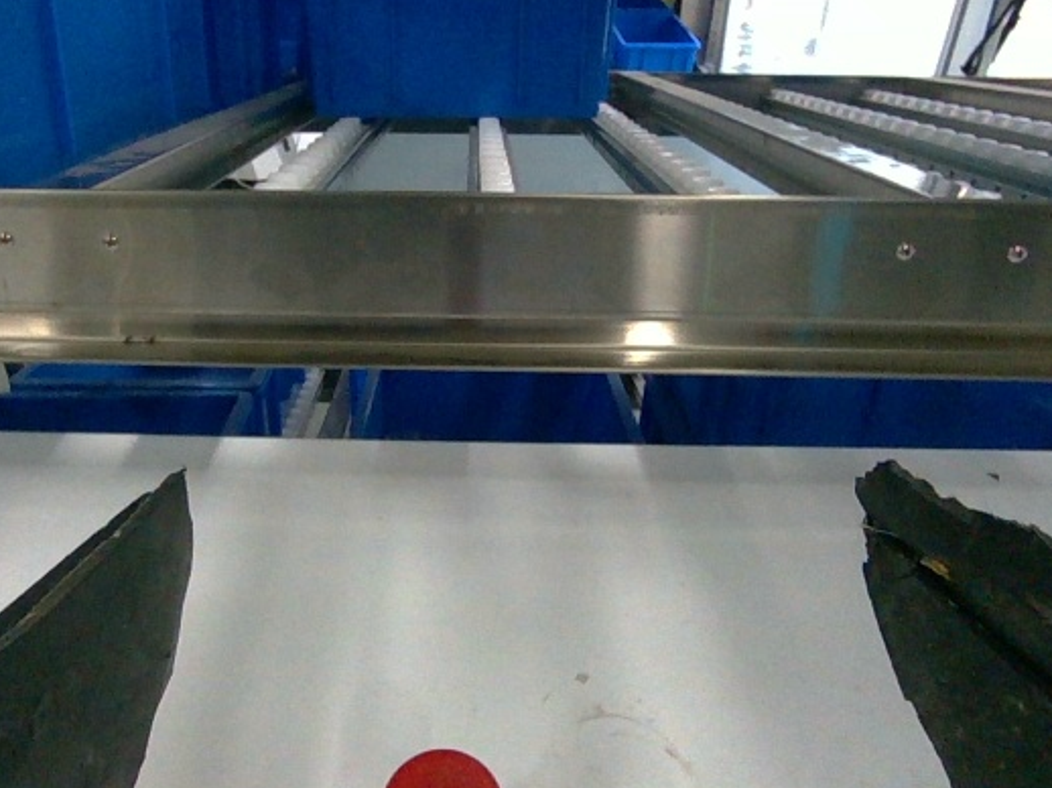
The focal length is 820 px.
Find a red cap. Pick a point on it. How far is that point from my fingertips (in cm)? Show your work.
Where the fingertips would meet: at (519, 522), depth ≈ 10.0 cm
Red cap: at (441, 778), depth ≈ 22.9 cm
Ahead = object depth - fingertip depth = 22.9 - 10.0 = 12.9 cm
Right of the fingertips ≈ -1.1 cm
Down from the fingertips ≈ 10.2 cm
Straight-line distance = √(ahead² + right² + down²) = √(12.9² + (-1.1)² + 10.2²) = 16.5 cm
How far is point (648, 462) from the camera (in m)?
0.506
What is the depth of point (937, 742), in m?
0.093
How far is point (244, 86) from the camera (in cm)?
89.3
